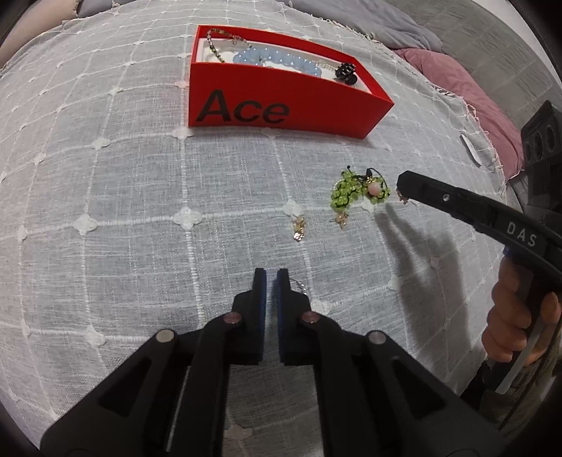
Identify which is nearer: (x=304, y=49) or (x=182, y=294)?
(x=182, y=294)

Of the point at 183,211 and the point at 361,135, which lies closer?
the point at 183,211

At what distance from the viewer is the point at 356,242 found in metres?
0.155

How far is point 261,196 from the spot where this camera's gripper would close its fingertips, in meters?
0.055

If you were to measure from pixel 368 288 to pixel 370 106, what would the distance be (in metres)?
0.155

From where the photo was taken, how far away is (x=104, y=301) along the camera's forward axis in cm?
9.1

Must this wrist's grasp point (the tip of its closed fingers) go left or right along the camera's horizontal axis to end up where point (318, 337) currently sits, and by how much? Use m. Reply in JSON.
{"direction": "right", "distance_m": 0.017}

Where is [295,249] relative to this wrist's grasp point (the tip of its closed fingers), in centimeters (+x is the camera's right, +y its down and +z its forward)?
(1.5, -1.7, 0.9)

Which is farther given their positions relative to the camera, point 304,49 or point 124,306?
point 304,49

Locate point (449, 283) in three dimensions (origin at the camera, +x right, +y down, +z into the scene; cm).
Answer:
(19.4, 6.8, 17.1)

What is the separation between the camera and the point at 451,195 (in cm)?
10.0

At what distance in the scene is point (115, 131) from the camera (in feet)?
0.428

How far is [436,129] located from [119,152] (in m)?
0.504

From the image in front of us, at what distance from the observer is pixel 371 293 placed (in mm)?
142

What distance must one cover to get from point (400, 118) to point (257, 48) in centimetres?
24.2

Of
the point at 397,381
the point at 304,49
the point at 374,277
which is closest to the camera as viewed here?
the point at 397,381

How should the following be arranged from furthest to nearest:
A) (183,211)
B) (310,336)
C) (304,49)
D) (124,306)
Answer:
(304,49)
(183,211)
(124,306)
(310,336)

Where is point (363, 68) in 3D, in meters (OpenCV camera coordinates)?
(0.103, -0.173, 0.182)

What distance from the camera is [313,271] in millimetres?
137

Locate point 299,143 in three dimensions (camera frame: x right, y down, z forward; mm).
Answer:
(23, -67, 175)

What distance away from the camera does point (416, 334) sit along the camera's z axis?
0.448ft

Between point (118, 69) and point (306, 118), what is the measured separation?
228 millimetres

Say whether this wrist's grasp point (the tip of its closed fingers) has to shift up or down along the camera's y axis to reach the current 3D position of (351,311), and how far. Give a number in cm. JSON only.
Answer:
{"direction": "down", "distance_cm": 2.7}

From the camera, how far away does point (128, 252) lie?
107mm

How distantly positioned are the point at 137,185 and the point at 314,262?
0.425 ft

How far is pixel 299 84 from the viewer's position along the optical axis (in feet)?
0.436

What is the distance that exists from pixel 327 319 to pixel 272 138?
5.60 inches
